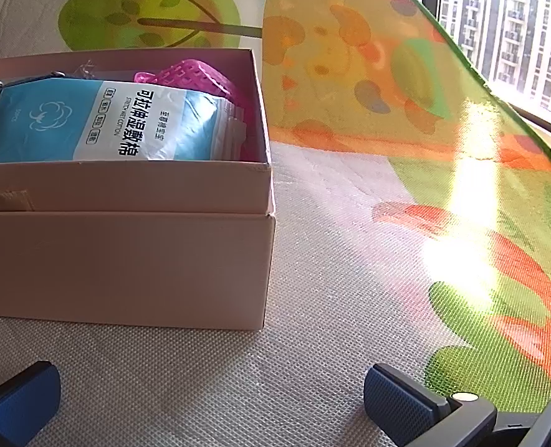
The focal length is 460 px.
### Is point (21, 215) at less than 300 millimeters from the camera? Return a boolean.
True

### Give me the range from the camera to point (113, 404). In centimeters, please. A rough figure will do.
14

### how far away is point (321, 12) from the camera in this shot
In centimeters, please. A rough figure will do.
44

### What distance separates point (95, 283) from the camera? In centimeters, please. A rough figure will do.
16

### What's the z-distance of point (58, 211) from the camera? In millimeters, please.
141

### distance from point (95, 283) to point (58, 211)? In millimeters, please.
31

